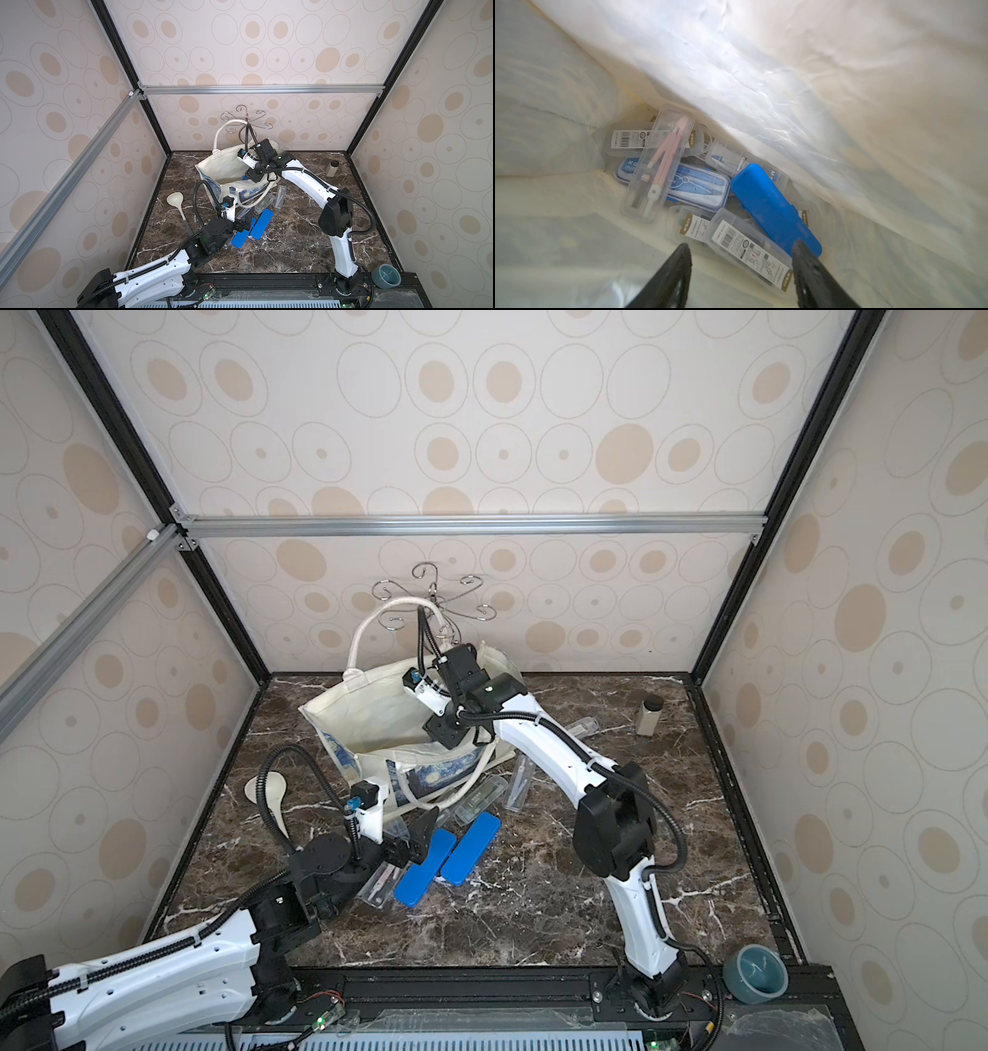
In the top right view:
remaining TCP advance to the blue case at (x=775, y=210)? Approx. 9.7 cm
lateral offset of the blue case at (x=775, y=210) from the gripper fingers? 4.1 cm right
